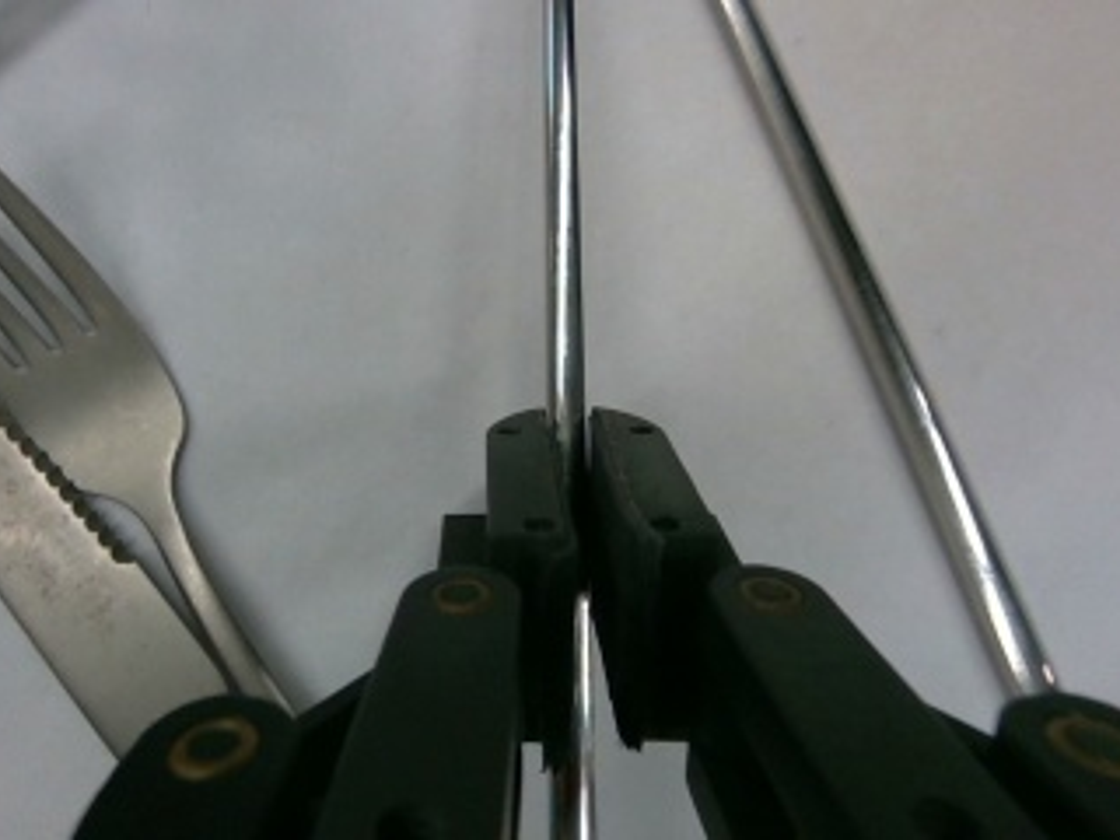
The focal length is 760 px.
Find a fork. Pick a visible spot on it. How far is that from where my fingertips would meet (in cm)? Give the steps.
Where the fingertips would meet: at (572, 471), depth ≈ 11.4 cm
Fork: at (78, 376), depth ≈ 11.8 cm
Ahead = object depth - fingertip depth = 11.8 - 11.4 = 0.4 cm
Right of the fingertips ≈ -7.7 cm
Down from the fingertips ≈ -1.4 cm
Distance = √(ahead² + right² + down²) = √(0.4² + (-7.7)² + (-1.4)²) = 7.8 cm
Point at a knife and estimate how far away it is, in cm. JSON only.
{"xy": [124, 656], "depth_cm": 12.1}
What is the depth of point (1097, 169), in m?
0.137
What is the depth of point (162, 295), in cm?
12.0
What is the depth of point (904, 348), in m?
0.134
